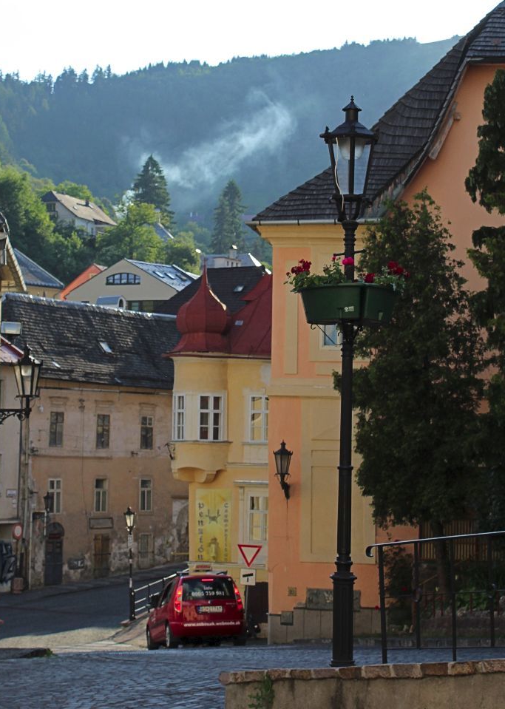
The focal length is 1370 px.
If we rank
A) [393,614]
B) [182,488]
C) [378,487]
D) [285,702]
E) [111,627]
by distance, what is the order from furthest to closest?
[182,488] > [111,627] > [378,487] > [393,614] > [285,702]

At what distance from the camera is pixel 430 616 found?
12.1m

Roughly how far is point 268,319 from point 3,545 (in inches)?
543

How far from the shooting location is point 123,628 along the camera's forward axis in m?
40.2

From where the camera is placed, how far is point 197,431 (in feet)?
136

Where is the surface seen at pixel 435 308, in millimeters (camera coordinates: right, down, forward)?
(3218, -808, 24100)

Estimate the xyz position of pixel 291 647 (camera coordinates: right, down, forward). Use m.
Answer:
(0.71, 5.29, 24.84)

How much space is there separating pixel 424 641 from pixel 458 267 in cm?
1489

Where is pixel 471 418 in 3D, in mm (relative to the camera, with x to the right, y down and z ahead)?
(3791, 1100, 23749)

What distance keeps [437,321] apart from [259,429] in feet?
58.7

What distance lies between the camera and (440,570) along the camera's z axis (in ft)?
37.7

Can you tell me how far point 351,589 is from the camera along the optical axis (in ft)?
37.3

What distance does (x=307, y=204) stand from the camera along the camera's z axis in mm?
30094

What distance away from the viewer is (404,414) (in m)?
24.0

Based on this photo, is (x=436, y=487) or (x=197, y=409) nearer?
(x=436, y=487)

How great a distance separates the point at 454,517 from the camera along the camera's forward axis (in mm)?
24263

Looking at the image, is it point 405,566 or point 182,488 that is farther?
point 182,488

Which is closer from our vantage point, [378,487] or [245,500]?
[378,487]

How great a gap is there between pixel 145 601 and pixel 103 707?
35.2 meters

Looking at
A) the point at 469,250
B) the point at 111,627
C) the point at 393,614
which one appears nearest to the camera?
the point at 393,614

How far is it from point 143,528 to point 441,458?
37356 mm

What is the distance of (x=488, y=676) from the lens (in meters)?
8.55

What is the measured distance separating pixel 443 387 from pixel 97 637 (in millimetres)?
18233
